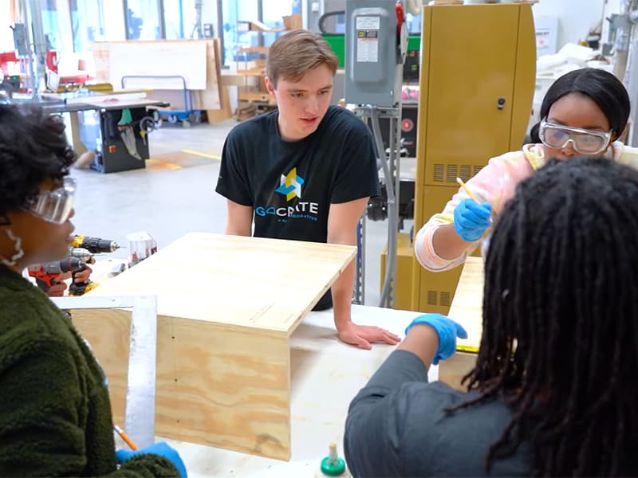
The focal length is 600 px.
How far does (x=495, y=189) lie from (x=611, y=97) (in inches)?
12.3

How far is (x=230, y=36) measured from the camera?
31.6 feet

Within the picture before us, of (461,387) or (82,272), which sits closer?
(461,387)

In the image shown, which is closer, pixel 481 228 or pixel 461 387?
pixel 461 387

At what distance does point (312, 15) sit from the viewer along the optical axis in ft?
24.6

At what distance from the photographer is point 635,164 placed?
1412mm

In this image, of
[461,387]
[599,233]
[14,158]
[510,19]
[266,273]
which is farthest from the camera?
[510,19]

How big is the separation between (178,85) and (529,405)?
8.27 metres

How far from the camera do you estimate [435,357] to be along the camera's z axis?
0.95m

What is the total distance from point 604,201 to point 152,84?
8.49 metres

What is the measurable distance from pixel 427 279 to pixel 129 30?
851 cm

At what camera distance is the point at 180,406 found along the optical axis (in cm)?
113

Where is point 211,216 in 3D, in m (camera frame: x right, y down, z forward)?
(-0.83, -0.18, 4.62)

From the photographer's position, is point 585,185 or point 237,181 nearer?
point 585,185

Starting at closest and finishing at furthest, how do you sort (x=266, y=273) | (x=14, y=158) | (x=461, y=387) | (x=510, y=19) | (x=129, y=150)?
1. (x=14, y=158)
2. (x=461, y=387)
3. (x=266, y=273)
4. (x=510, y=19)
5. (x=129, y=150)

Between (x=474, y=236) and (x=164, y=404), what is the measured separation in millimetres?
746

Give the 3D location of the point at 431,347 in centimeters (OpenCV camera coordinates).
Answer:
(17, 16, 90)

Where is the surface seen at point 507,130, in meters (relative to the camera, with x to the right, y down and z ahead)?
(0.84, -0.49, 2.67)

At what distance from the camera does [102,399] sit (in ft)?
2.51

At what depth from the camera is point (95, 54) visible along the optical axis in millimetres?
8414

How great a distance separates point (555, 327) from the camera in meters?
0.59

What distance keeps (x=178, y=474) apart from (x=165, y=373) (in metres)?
0.33

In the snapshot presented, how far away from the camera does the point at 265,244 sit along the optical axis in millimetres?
1458
